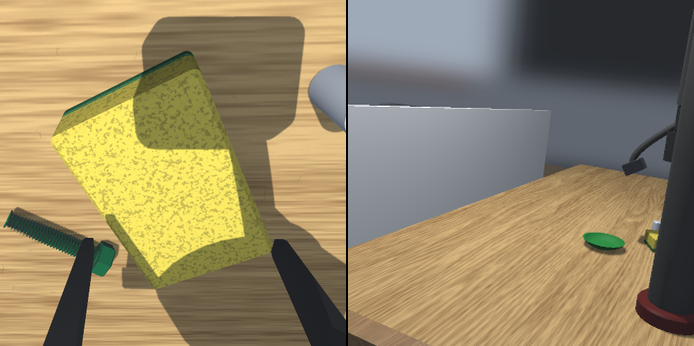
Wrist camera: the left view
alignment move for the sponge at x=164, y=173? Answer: 0.2 inches to the left, then 0.5 inches up.
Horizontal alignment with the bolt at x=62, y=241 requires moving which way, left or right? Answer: Left.
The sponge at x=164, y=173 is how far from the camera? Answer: 5.3 inches.
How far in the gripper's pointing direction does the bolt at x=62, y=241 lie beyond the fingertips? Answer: 1.7 inches.
